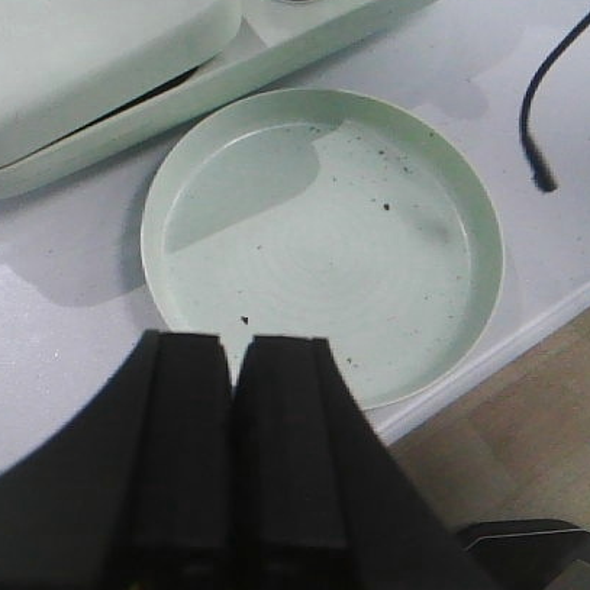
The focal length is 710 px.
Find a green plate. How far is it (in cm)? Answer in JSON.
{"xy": [309, 212], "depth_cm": 38.7}
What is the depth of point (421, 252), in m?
0.376
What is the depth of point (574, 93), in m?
0.435
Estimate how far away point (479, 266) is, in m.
0.369
